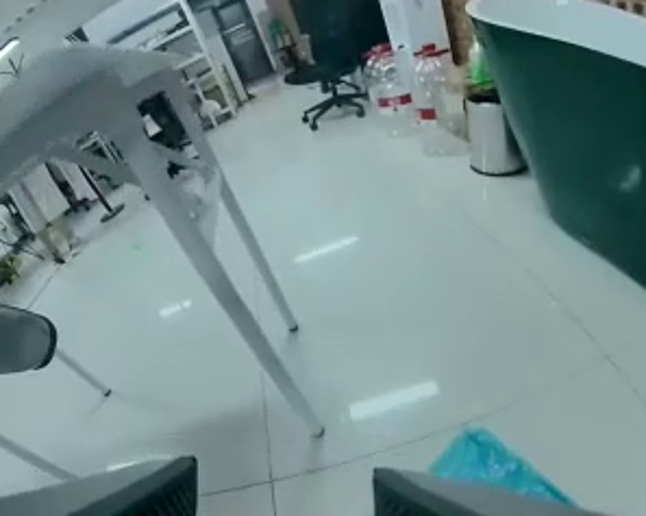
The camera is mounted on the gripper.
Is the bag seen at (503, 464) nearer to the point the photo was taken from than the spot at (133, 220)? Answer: yes
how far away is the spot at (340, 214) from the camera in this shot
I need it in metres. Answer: 1.341
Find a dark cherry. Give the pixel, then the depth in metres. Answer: not in view
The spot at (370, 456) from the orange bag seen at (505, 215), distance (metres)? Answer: no orange bag in view
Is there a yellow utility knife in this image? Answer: no
